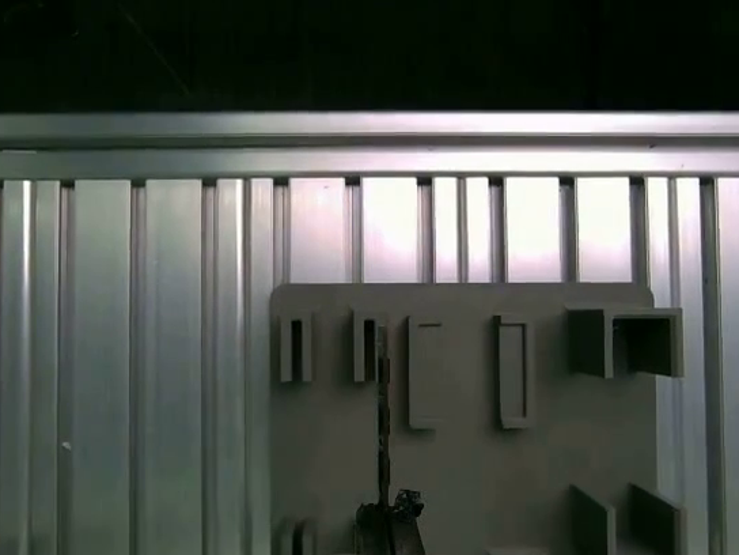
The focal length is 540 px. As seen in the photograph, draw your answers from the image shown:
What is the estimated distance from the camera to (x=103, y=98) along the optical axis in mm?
1082

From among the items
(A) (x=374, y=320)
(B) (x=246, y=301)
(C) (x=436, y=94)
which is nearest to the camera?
(A) (x=374, y=320)

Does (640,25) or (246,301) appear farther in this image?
(640,25)

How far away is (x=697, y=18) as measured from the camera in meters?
1.132

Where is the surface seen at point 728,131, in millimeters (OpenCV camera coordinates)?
(201, -81, 308)

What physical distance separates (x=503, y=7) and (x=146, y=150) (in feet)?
3.350

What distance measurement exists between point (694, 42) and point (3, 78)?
1404 millimetres

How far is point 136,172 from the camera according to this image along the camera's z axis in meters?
0.295

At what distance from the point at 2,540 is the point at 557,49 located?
1.177 metres

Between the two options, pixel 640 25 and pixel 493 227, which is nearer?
pixel 493 227

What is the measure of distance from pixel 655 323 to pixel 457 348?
9.8 cm

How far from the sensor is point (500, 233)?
0.992ft

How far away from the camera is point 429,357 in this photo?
0.914 ft

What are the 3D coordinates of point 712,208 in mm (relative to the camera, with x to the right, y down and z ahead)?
(193, -38, 308)

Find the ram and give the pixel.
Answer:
[383,423]

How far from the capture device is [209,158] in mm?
298

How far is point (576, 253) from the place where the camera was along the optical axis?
0.991ft

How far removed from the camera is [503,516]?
28.3cm
